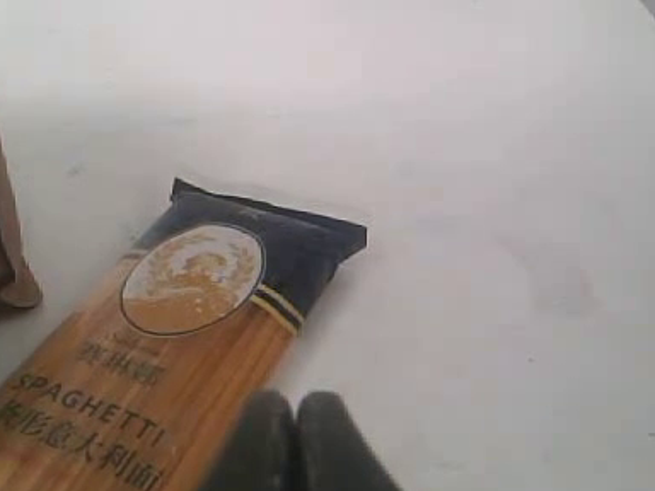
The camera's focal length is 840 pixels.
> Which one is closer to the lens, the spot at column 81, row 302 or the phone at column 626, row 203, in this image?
Not in this picture.
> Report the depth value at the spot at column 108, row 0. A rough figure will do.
~641 mm.
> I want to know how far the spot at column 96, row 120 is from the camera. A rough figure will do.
~500 mm.
